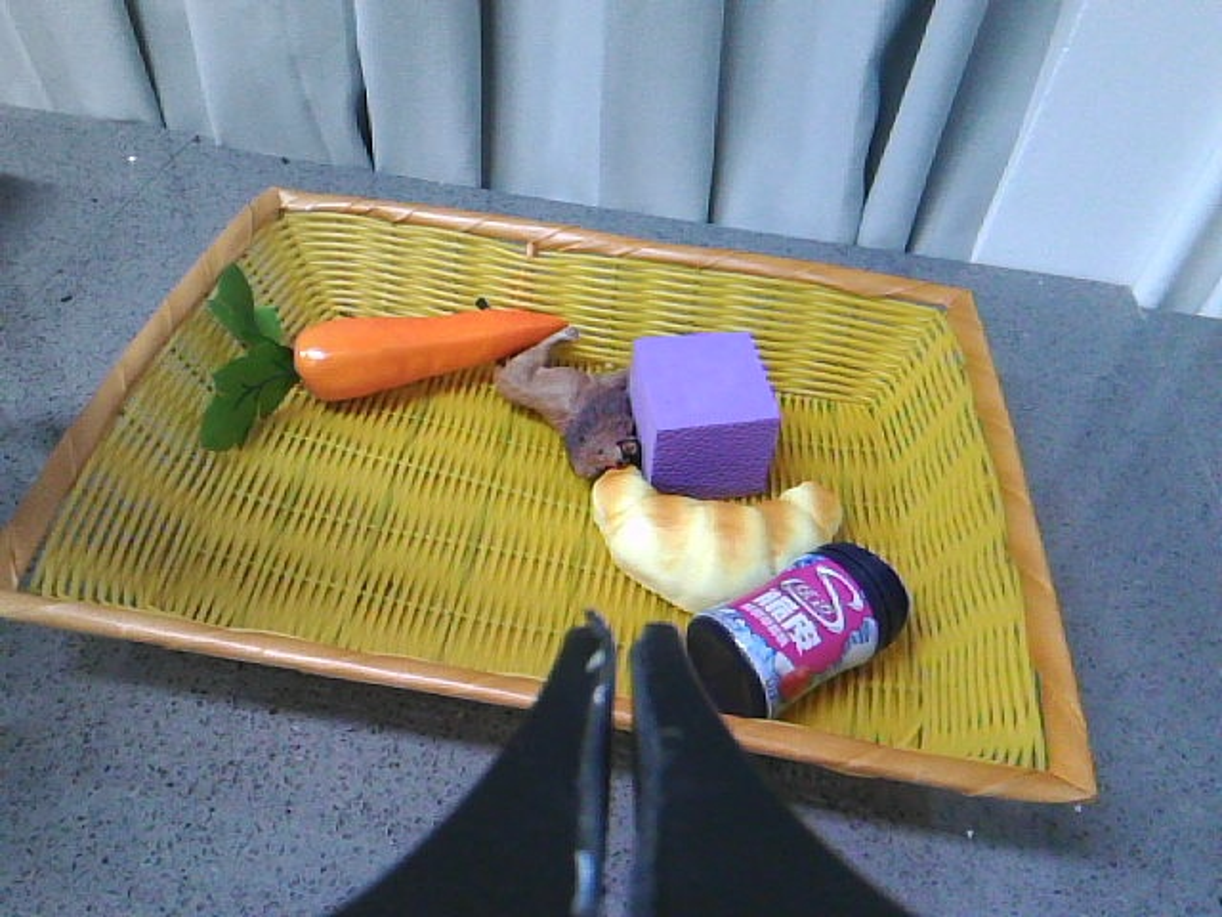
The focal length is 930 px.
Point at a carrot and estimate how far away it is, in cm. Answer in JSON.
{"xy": [346, 358], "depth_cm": 46.6}
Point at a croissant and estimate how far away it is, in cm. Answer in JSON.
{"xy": [701, 553], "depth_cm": 39.7}
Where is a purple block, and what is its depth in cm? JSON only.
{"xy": [707, 411], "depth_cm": 42.7}
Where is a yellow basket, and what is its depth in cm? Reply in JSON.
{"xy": [405, 539], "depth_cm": 43.2}
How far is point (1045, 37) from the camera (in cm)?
56.8
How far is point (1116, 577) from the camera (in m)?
0.47
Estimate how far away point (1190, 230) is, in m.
0.61
